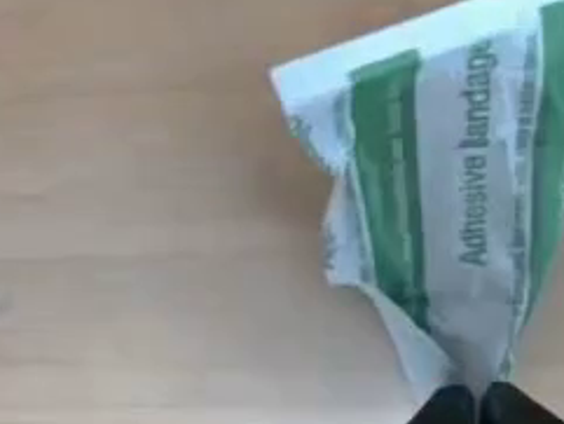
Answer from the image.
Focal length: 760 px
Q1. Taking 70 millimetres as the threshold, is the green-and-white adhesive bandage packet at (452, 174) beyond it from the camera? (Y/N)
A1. Y

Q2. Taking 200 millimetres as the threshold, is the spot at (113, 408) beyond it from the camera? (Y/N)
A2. N

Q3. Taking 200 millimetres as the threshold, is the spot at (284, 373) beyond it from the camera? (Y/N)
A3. N

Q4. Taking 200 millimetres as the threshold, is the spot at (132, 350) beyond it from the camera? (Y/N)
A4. N

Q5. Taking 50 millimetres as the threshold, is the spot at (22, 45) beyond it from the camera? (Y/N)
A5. Y

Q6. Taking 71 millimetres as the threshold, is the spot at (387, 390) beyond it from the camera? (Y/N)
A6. Y

